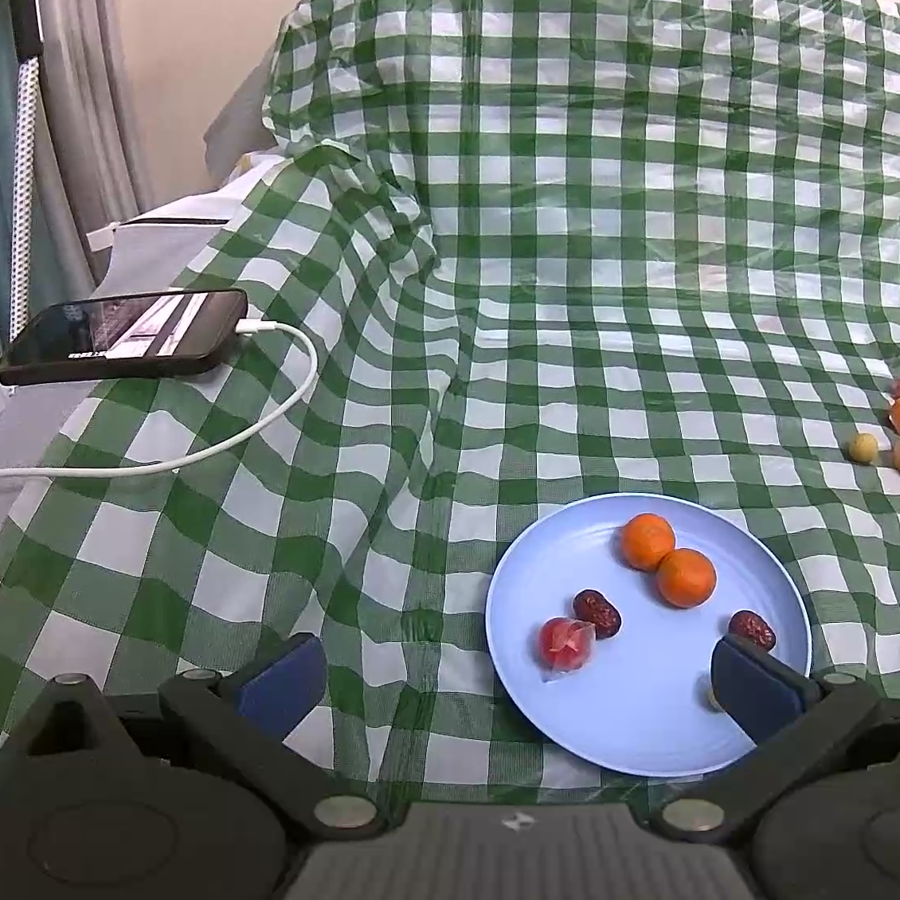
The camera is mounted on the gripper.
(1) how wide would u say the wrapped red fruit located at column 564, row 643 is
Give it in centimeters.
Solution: 3.2
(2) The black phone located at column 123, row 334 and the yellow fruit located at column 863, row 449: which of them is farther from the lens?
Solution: yellow fruit
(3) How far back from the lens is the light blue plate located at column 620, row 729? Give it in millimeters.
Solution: 310
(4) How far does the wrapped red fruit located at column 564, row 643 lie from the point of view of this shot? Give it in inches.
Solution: 12.5
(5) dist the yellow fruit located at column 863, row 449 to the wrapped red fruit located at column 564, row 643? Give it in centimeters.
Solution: 34.2
